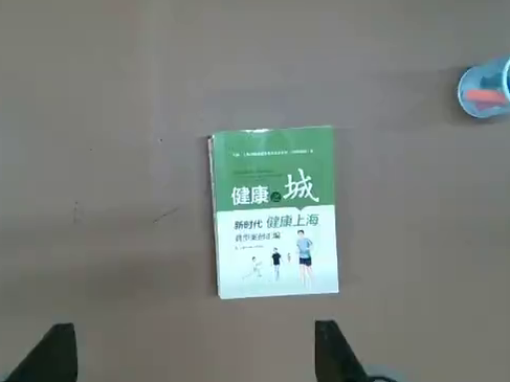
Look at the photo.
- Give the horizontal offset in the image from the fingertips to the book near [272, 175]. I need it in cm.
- That's 8.0 cm to the right.
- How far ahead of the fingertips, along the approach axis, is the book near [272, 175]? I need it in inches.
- Roughly 16.7 in.
